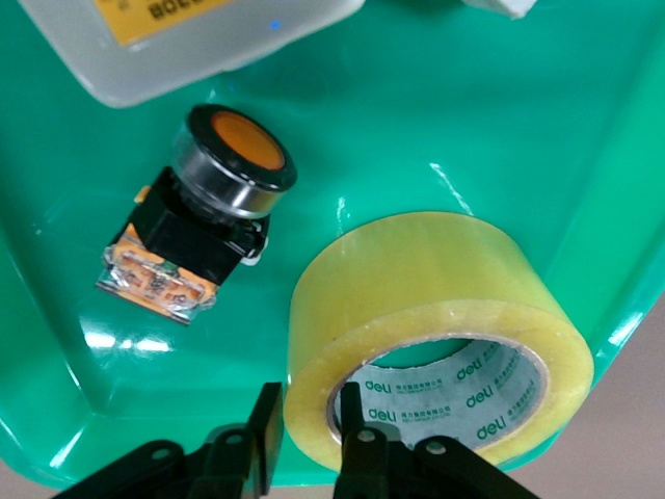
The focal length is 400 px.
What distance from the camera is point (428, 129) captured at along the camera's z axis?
0.131 m

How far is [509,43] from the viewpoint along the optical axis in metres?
0.117

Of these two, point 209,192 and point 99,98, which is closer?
point 99,98

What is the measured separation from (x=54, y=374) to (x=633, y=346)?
11.27 inches

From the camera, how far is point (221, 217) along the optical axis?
11.5 cm

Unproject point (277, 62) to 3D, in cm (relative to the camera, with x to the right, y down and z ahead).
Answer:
(-1.7, -5.5, 11.6)

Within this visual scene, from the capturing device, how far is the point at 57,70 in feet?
0.373

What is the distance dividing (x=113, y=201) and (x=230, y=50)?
0.295 feet

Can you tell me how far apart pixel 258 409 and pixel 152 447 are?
0.126 ft

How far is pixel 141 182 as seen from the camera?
13.6 centimetres

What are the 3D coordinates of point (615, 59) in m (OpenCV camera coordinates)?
(0.085, -0.059, 0.122)

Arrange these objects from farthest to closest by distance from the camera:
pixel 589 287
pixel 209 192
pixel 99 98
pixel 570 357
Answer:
pixel 589 287 > pixel 570 357 > pixel 209 192 > pixel 99 98

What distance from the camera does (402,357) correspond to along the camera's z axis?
20.3 centimetres

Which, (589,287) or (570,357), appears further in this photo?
(589,287)

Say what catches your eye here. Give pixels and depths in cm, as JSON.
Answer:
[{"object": "tape", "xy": [436, 333], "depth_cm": 12.0}]

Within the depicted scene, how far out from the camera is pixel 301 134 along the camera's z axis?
12.9cm

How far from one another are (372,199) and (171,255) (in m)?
0.070

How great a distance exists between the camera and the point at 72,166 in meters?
0.131
